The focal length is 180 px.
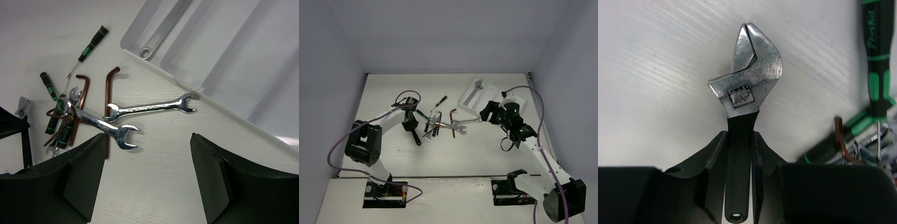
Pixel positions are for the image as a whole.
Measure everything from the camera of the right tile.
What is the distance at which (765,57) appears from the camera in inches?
4.55

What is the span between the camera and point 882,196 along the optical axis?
1.21 inches

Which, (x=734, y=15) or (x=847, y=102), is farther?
(x=847, y=102)

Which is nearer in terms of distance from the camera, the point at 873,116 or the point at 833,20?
the point at 833,20

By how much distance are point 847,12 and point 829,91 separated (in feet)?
0.180

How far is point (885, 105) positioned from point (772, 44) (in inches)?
3.76

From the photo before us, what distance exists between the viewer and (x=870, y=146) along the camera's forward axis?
0.536ft

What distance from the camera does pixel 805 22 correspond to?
120 mm

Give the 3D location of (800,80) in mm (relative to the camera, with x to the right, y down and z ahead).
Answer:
(42, -26, 139)

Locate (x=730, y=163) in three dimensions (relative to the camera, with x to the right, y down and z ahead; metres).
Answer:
(-0.013, 0.040, 0.151)

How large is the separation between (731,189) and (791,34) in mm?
133

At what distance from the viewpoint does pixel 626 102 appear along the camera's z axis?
0.143 metres

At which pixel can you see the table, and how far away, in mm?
(654, 70), 132 mm

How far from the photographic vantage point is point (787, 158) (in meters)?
0.178

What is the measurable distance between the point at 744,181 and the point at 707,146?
0.067 m

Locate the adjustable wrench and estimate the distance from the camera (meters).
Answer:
(749, 79), 0.119 meters

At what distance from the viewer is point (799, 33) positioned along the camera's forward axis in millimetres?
123

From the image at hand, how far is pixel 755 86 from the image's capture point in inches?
4.78
